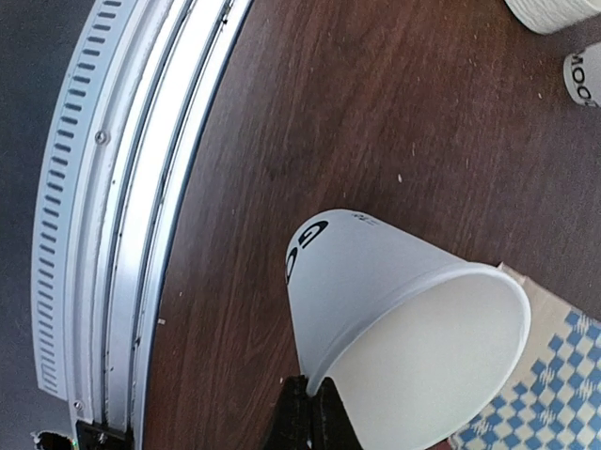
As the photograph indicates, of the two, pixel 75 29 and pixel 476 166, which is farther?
pixel 476 166

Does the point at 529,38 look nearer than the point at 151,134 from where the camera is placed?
No

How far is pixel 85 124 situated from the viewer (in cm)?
19.9

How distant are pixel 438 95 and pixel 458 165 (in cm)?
6.3

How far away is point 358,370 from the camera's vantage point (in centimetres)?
13.4

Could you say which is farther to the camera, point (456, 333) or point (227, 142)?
point (227, 142)

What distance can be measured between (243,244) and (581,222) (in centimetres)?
39.8

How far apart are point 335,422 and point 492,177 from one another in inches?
10.67

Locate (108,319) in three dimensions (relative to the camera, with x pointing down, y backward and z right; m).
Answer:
(0.083, -0.235, -0.167)

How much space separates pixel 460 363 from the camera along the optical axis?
4.56 inches

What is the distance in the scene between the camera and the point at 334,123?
0.229 metres

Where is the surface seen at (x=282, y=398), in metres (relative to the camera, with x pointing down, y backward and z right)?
(0.048, -0.078, -0.005)

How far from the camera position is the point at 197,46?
7.95 inches

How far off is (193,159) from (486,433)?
29.0 cm

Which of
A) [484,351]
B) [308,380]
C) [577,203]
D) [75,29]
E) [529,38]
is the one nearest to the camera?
[308,380]

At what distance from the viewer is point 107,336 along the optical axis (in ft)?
0.781

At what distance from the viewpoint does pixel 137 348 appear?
0.245 m

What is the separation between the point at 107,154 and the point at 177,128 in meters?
0.059

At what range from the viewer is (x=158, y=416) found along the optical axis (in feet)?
0.866

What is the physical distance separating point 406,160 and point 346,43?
10.4 centimetres

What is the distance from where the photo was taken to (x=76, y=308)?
0.746 ft

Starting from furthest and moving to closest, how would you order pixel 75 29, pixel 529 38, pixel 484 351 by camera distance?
pixel 529 38 → pixel 75 29 → pixel 484 351

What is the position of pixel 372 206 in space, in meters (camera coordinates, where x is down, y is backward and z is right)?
(-0.015, -0.247, 0.057)
